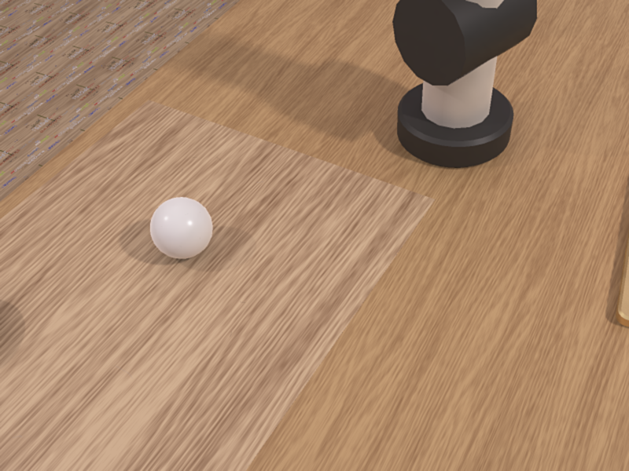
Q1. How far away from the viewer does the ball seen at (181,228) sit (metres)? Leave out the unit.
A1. 0.625

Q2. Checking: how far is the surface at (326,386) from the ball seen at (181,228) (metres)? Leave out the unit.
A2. 0.191

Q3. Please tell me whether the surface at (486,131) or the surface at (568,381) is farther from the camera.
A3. surface at (486,131)

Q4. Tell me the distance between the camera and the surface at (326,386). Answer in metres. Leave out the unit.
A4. 0.560

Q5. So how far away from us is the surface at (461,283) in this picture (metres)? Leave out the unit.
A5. 0.625

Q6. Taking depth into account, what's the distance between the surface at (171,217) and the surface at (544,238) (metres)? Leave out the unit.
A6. 0.341

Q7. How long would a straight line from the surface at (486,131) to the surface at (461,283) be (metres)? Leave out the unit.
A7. 0.178

